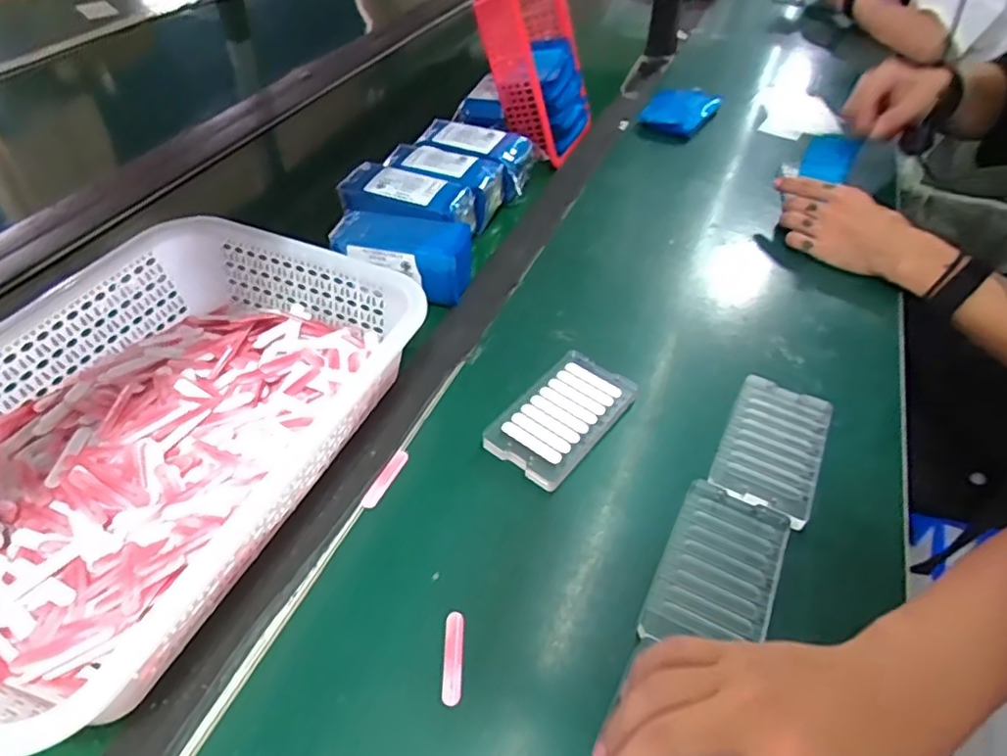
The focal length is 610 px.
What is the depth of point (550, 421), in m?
0.468
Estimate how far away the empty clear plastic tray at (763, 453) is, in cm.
46.4
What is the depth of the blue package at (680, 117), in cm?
84.8
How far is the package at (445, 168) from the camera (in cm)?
66.5
